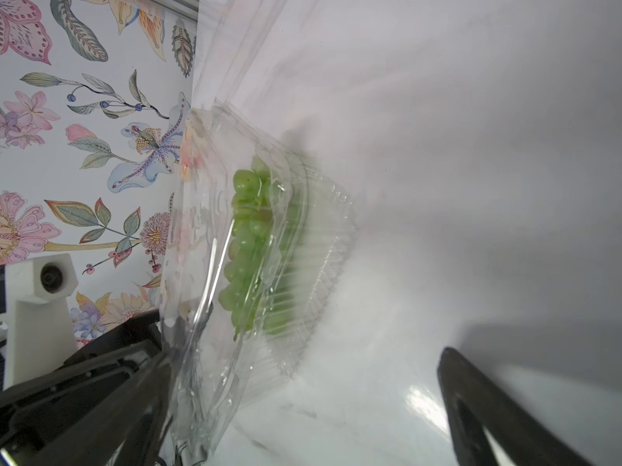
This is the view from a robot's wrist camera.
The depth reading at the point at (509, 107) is 8.8 cm.
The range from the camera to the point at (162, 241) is 57.8 cm.
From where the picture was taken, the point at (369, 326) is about 13.5 cm away.
